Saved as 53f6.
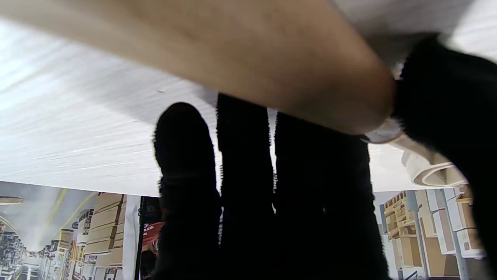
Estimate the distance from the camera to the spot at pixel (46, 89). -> The image puts the spot at pixel (46, 89) at a depth of 3.3in.
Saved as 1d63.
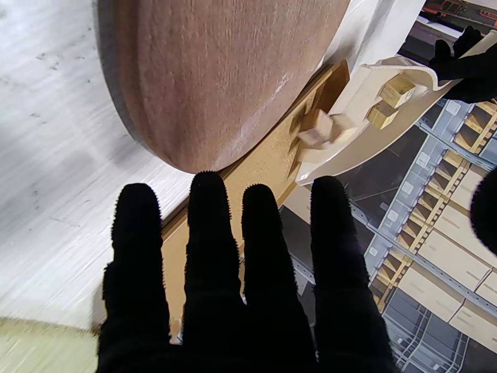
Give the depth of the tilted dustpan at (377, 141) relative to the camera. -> The z-distance from the camera to the tilted dustpan at (377, 141) is 18.2in.
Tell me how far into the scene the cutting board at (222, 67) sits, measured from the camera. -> As far as I can tell, the cutting board at (222, 67) is 5.7in from the camera.
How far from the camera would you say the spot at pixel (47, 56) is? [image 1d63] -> The depth at the spot at pixel (47, 56) is 3.5in.
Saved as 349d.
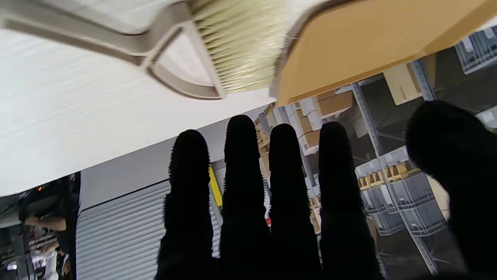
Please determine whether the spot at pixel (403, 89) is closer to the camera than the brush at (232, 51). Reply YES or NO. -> NO
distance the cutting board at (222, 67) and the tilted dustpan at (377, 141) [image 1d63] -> The 3D distance between the cutting board at (222, 67) and the tilted dustpan at (377, 141) comes to 15.2in.
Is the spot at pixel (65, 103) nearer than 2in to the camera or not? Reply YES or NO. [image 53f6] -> NO
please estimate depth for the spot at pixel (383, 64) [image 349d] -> The camera sees the spot at pixel (383, 64) at a depth of 15.5in.
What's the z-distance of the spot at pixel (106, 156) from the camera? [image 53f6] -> The spot at pixel (106, 156) is at a depth of 6.6in.
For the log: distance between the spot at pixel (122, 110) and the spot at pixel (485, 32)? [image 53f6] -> The actual distance between the spot at pixel (122, 110) and the spot at pixel (485, 32) is close to 5.5in.
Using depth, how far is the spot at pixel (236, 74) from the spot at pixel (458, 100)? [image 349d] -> The straight-line distance between the spot at pixel (236, 74) and the spot at pixel (458, 100) is 28.5in.
